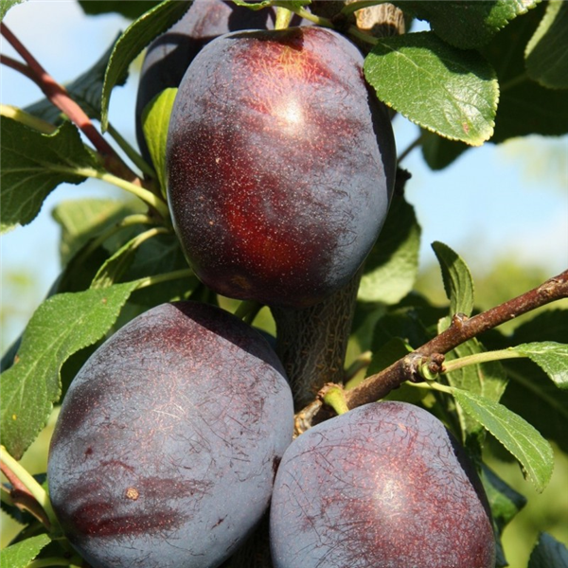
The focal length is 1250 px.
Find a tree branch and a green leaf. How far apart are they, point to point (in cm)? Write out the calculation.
Tree branch: pixel (454, 340), depth ≈ 25.5 cm
Green leaf: pixel (435, 85), depth ≈ 26.2 cm
Difference in the image plane ≈ 5.3 cm
Depth difference = 26.2 − 25.5 = 0.7 cm
Total distance = √(difference in the image plane² + depth difference²) = √(5.3² + 0.7²) = 5.3 cm
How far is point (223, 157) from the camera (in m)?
0.252
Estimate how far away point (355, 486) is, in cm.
24.7
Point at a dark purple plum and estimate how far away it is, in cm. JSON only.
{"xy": [278, 165], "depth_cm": 25.0}
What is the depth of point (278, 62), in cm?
25.6
